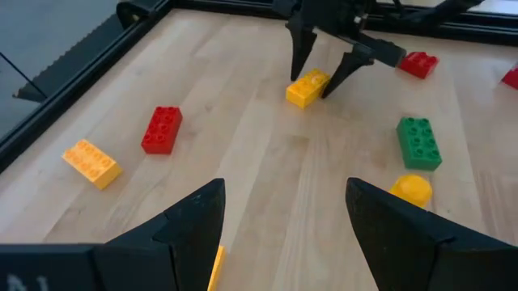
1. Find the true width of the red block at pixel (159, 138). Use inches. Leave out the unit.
1.4
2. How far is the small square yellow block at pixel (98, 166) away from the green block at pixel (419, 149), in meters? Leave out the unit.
0.366
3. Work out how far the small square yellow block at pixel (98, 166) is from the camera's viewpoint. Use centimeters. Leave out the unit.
29.8
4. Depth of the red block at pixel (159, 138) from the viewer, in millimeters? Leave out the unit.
319
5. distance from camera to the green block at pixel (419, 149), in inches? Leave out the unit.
11.5
